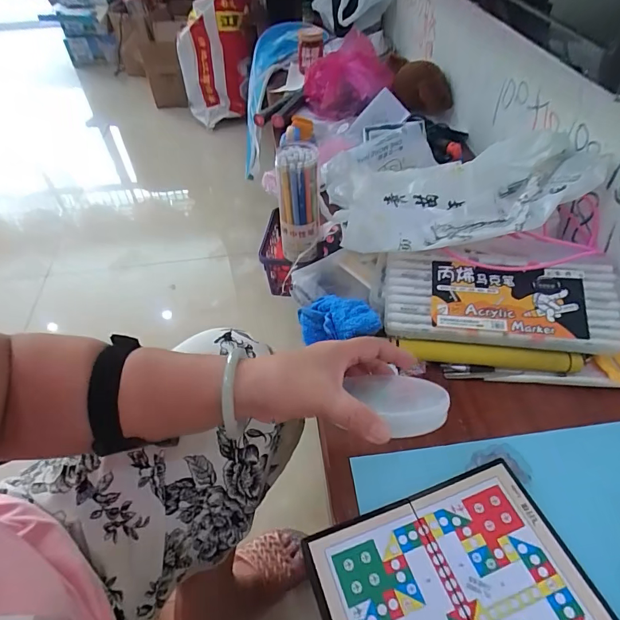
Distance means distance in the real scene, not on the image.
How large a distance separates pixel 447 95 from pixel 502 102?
0.681 ft

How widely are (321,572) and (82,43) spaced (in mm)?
2318

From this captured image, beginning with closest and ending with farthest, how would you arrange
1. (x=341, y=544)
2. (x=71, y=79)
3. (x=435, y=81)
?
(x=341, y=544)
(x=435, y=81)
(x=71, y=79)

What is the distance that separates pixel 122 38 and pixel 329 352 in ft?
6.66

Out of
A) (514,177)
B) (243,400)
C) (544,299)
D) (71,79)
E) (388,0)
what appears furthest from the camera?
(71,79)

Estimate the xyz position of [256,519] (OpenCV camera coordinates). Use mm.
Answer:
(-102, 399, 784)

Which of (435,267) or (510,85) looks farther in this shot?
(510,85)

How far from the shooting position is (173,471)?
0.39 metres

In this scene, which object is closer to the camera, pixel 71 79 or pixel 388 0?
pixel 388 0

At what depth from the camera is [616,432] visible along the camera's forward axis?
448 mm

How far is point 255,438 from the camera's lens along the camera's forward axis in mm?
431

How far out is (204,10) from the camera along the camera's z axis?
4.615ft

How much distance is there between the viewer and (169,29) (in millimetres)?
1611

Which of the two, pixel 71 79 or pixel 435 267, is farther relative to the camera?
pixel 71 79

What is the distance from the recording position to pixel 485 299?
1.643ft

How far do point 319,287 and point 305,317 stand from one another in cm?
6.7

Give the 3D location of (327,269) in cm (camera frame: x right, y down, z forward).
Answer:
(2.5, -5.9, 58.8)

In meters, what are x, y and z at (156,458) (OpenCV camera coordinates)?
(-0.146, 0.141, 0.389)

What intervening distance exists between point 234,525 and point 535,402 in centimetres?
36.5

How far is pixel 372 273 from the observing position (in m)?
0.58

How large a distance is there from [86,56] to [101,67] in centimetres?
7.0

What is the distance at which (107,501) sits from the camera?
379 millimetres

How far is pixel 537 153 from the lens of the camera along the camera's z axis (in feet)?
1.88
